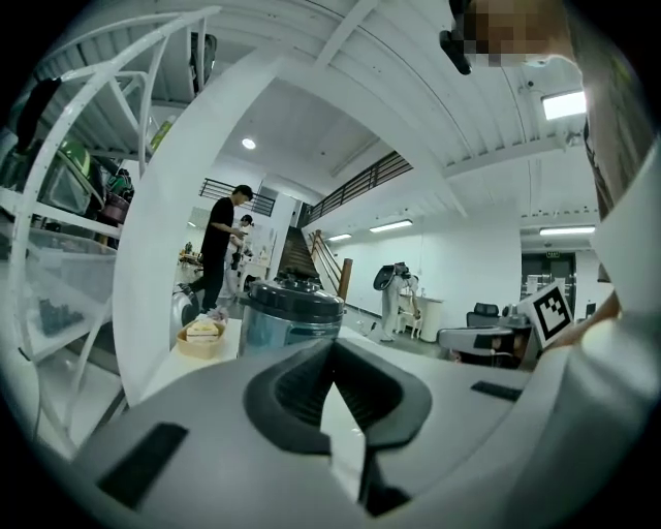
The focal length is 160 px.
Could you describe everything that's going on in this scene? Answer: A wide fisheye view looks past a dark gripper at a bright white indoor space with a staircase, railings and ceiling lights. A pot-like appliance with a dark lid stands just beyond the gripper, next to a small basket. People are standing in the background, and metal shelving full of items is on the left.
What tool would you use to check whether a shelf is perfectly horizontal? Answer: A spirit level
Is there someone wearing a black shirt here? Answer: Yes, a person in a black shirt is standing on the left side of the room.
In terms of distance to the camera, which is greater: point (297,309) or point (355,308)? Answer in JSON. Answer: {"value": "point (355,308)"}
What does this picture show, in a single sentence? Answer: It shows a gripper's fisheye view of a large white workspace, with a dark-lidded appliance in front of it and people further back.
